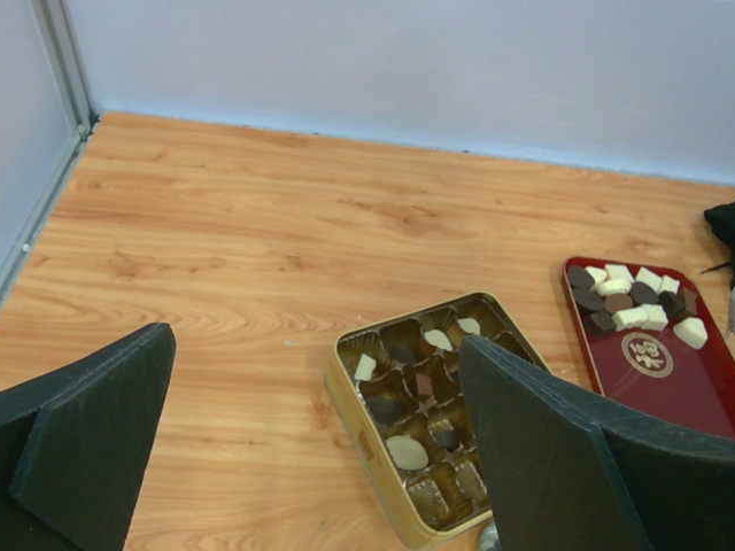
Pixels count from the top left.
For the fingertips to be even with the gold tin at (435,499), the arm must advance 1.6in.
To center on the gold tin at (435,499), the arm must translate right.
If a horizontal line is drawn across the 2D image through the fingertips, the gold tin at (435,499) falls below it.
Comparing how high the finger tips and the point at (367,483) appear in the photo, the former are higher.
